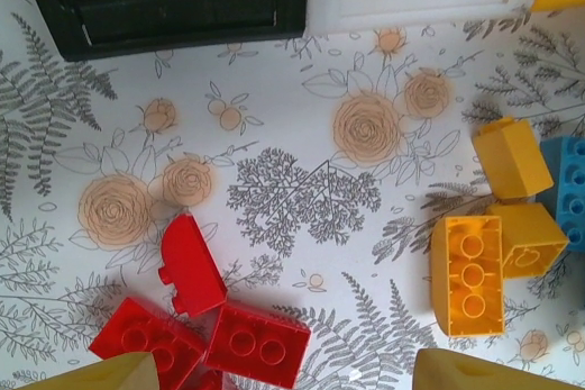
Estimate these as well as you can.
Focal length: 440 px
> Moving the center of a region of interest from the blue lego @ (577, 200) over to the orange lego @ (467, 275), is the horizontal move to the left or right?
Left.
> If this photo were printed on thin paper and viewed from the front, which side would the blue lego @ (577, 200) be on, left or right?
Right.
